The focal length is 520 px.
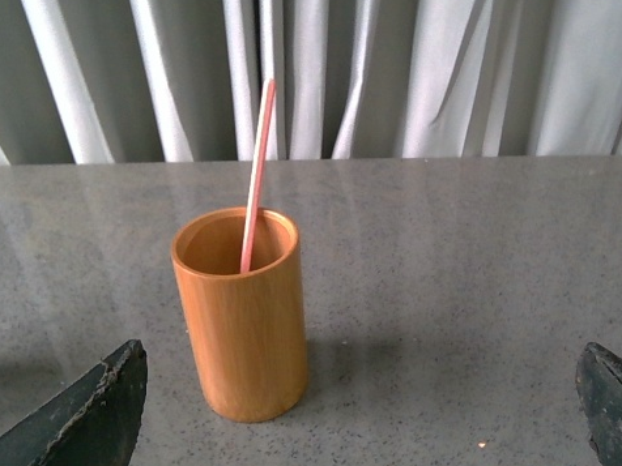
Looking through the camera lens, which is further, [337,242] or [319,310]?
[337,242]

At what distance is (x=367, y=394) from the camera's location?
0.380 meters

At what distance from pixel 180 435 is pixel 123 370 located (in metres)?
0.298

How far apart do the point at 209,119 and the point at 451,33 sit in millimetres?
331

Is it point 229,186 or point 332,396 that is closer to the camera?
point 332,396

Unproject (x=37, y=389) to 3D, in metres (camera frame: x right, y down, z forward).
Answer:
(-0.208, 0.119, 0.394)

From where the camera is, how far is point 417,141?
0.698 metres

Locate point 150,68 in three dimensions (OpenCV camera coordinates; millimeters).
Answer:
(-199, -205, 650)

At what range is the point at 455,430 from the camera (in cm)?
35.2

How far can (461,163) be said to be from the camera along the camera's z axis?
69.6 cm

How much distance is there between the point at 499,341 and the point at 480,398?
6.6 cm

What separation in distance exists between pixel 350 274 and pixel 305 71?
0.282 m

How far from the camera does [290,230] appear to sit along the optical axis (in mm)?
336

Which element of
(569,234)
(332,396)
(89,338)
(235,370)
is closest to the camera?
(235,370)

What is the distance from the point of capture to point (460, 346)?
0.417 meters

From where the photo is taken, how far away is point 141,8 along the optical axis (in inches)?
23.85

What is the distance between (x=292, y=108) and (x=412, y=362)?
395mm

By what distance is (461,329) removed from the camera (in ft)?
1.426

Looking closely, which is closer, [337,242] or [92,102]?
[337,242]

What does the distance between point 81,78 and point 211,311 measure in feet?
1.571

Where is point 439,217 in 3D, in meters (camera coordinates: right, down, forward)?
(0.145, -0.018, 0.584)

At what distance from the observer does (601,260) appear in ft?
1.664

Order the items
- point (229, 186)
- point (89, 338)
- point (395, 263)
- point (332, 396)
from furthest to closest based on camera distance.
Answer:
point (229, 186)
point (395, 263)
point (89, 338)
point (332, 396)
